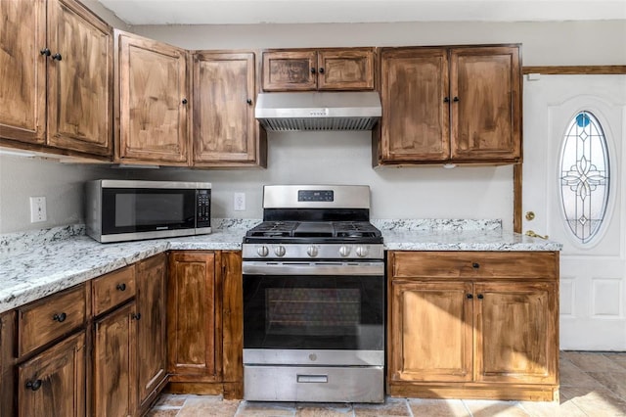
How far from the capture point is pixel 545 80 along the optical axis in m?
2.54

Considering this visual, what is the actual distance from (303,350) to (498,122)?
5.90ft

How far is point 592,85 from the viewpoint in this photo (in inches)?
99.5

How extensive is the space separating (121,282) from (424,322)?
1.56 m

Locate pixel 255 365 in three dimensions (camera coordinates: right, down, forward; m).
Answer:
(-0.32, 0.88, 1.95)

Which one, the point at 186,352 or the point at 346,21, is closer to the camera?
the point at 186,352

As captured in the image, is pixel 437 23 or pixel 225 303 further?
pixel 437 23

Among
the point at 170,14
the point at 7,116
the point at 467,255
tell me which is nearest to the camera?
the point at 7,116

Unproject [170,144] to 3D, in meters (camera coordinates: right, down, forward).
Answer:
(-0.90, -0.40, 2.20)

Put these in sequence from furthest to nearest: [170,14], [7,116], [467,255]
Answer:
[170,14]
[467,255]
[7,116]

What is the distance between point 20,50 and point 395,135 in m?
1.87

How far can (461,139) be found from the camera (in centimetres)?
218

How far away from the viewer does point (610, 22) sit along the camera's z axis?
8.28ft

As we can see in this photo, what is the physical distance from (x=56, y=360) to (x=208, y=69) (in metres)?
1.79

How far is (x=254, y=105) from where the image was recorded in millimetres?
2258

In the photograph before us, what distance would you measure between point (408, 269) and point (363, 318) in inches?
14.5

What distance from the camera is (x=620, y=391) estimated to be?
2072 millimetres

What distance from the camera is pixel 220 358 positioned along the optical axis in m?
2.01

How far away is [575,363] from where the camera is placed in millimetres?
2395

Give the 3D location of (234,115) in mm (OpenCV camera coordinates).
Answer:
(-511, -606, 2270)

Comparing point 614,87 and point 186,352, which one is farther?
point 614,87

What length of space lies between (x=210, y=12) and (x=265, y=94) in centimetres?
80

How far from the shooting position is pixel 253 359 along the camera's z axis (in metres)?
1.95
